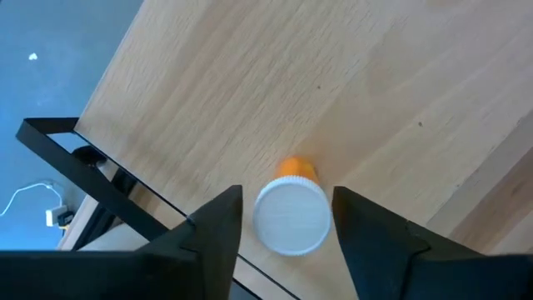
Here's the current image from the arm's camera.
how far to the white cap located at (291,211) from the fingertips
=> About 0.8 in.
